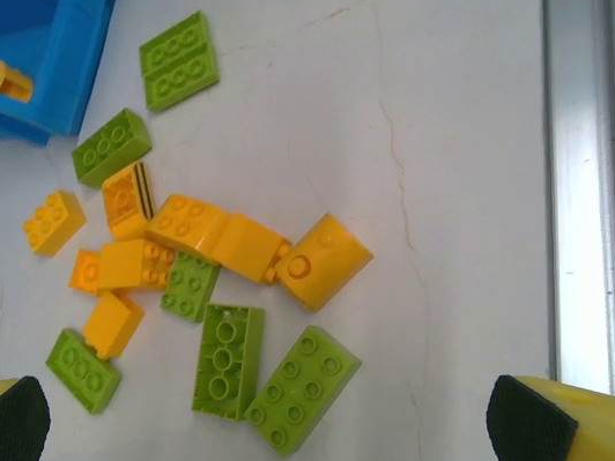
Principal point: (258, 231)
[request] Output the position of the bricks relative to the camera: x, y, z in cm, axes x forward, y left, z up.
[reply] (26.9, 2.0, -7.6)
